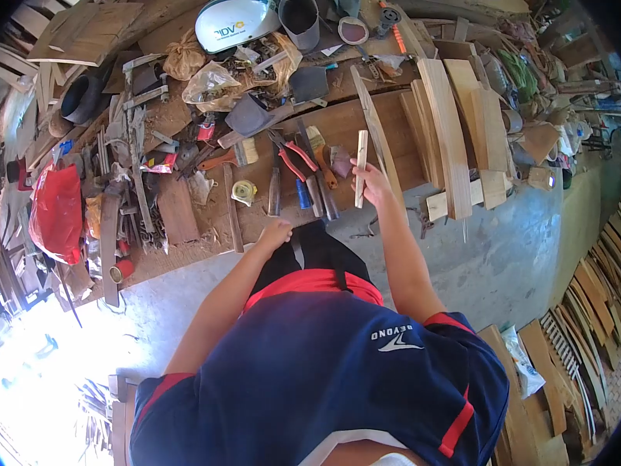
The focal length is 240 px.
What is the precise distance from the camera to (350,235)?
1.370 metres

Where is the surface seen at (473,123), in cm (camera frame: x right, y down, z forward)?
(48.8, -32.9, 53.0)

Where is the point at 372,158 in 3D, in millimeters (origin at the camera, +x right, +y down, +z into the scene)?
(182, -217, 659)

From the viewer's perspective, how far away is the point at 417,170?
0.668 m

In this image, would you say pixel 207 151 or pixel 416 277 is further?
pixel 207 151

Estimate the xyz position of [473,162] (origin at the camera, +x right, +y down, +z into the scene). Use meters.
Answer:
(0.511, -0.224, 0.592)

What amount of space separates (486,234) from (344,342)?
5.729ft

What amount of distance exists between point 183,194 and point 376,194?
558 millimetres

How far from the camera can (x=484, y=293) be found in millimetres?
1555

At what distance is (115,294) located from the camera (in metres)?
0.753

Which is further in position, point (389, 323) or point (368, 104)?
point (368, 104)

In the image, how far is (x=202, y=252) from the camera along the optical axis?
742mm

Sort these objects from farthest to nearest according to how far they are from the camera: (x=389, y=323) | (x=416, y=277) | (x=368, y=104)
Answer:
(x=368, y=104), (x=416, y=277), (x=389, y=323)

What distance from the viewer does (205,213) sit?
2.289 feet

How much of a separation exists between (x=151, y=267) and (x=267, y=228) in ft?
1.810

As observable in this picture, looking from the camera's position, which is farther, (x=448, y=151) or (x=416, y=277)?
(x=448, y=151)

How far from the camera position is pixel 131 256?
733mm

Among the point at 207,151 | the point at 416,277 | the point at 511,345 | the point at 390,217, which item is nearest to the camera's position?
the point at 416,277

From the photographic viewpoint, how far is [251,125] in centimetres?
59.6

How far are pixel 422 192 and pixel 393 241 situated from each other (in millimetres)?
1033

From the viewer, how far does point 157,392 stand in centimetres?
18.6

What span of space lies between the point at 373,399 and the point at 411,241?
355 millimetres

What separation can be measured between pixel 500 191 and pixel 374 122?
0.467 m
